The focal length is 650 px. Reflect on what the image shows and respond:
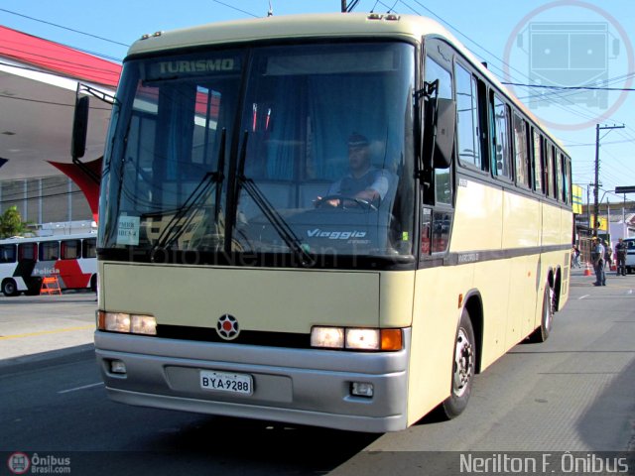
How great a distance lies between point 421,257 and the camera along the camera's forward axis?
4.39 meters

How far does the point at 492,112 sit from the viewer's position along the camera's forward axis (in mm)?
6672

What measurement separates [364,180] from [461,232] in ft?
4.78

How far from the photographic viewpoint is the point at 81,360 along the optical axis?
9734mm

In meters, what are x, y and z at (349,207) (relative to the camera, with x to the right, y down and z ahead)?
(0.21, -0.20, 4.25)

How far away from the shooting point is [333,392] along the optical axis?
410cm

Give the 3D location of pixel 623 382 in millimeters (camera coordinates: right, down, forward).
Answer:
(3572, 1685, 7574)

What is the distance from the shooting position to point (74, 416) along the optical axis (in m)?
6.27

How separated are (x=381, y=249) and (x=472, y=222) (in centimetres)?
185

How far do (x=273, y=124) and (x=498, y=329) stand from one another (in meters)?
3.62

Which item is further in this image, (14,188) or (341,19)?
(14,188)

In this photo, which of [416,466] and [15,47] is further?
[15,47]

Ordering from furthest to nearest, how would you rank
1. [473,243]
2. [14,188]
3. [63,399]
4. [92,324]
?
[14,188] → [92,324] → [63,399] → [473,243]

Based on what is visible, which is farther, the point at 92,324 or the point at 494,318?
the point at 92,324

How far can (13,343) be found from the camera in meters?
10.9

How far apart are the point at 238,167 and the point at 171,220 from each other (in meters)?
0.63

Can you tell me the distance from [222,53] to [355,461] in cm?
317

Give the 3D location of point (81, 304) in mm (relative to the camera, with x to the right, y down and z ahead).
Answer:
(-7500, 2132, 20656)

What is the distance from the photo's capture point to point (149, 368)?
4.61 meters

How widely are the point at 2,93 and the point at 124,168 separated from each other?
47.3ft

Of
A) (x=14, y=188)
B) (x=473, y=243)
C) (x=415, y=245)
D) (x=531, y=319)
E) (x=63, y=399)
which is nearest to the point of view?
(x=415, y=245)

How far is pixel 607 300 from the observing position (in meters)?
18.3

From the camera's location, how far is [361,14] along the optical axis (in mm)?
4562
